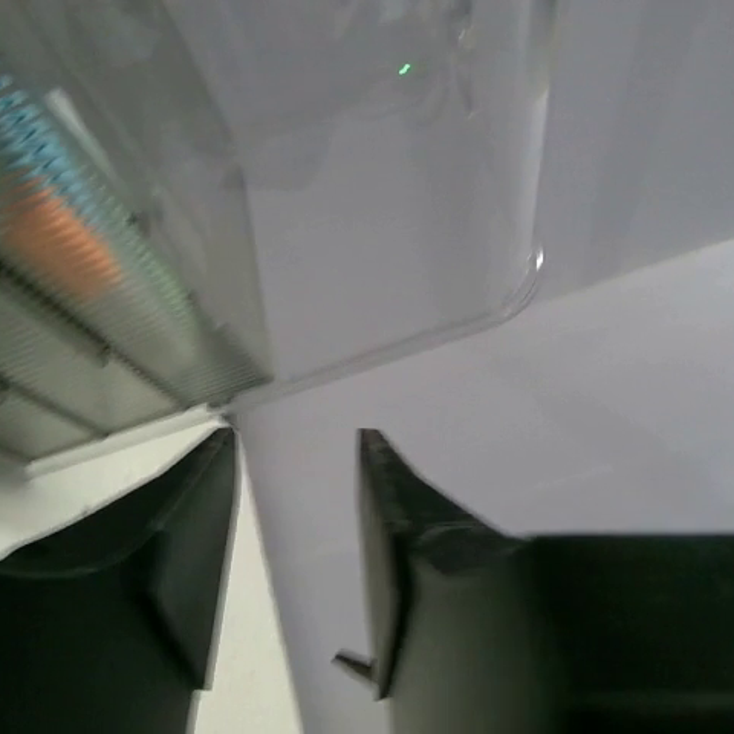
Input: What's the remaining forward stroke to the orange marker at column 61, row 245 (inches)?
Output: Something like 3.1in.
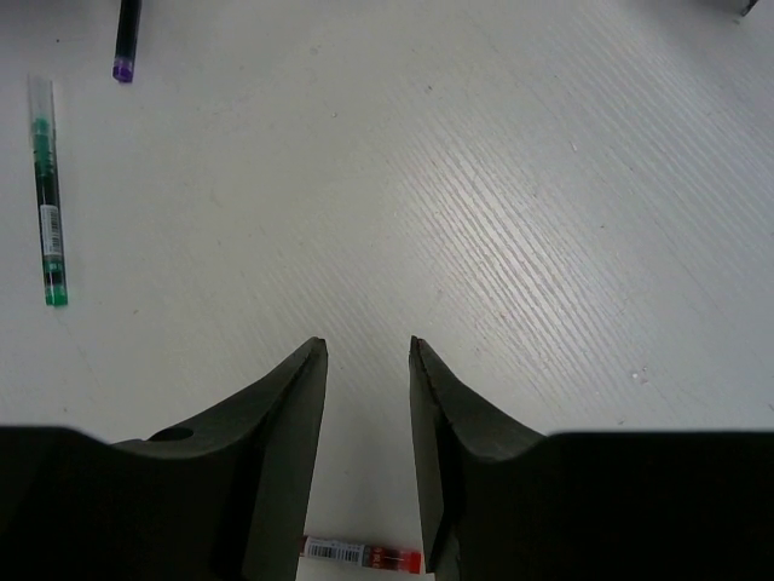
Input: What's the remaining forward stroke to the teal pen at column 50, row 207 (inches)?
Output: Something like 5.2in.
